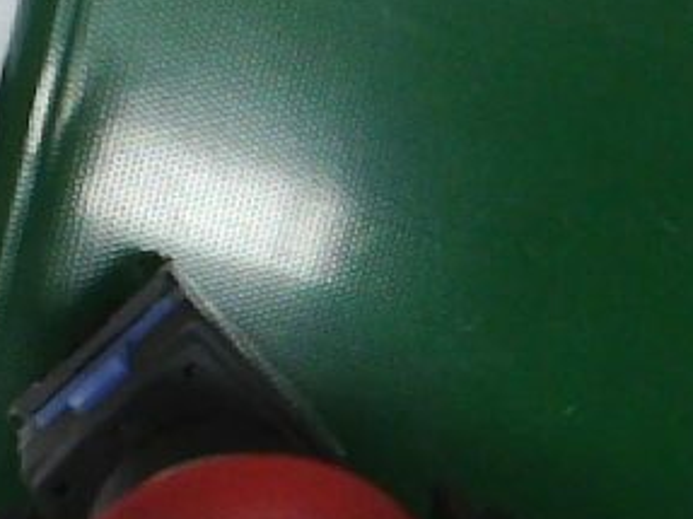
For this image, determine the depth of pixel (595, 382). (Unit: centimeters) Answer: Roughly 19.8 centimeters.
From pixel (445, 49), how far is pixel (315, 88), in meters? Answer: Roughly 0.021 meters.
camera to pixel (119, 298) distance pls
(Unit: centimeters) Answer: Roughly 17.7 centimeters.
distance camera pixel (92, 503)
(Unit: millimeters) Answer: Roughly 149 millimeters.
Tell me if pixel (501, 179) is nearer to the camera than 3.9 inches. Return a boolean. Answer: False
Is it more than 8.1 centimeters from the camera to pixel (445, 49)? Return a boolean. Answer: True
